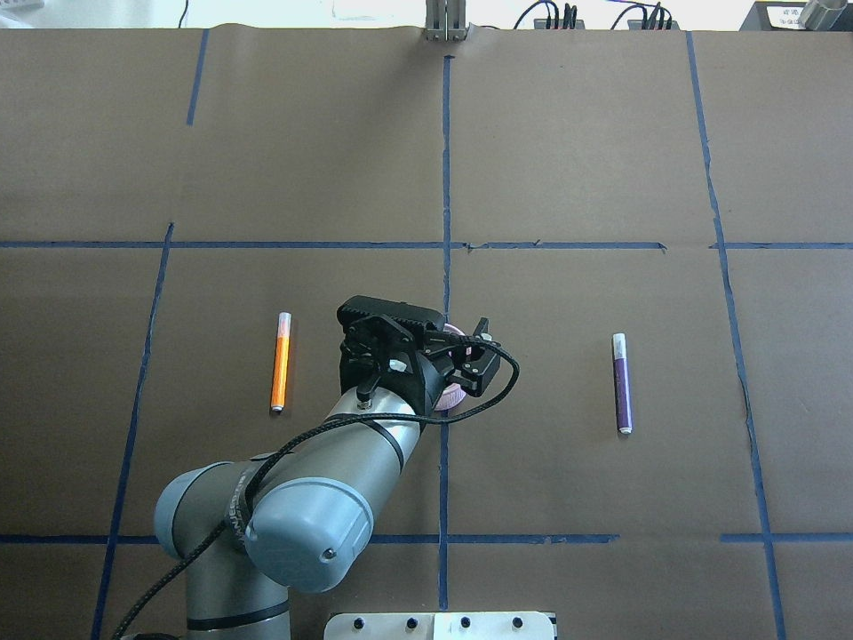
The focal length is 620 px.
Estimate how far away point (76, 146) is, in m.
0.948
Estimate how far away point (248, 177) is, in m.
0.933
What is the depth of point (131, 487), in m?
0.773
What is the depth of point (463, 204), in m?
0.923
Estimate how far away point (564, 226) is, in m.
0.909
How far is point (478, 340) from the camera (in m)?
0.619
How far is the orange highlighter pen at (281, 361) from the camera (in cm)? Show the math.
True size ≈ 13.7 cm
Opposite edges: (276, 411), (286, 311)
Apparent size = sqrt((286 - 276)^2 + (411 - 311)^2) = 100 px
Depth = focal length * true size / apparent size = 620 * 13.7 / 100 = 84.9 cm
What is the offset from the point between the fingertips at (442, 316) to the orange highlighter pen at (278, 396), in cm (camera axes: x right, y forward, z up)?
-21.8, 13.4, -10.3
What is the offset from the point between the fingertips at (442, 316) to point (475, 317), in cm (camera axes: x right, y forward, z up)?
4.0, 18.3, 0.0
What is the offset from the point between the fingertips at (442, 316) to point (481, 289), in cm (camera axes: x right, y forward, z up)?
4.8, 20.1, 4.0
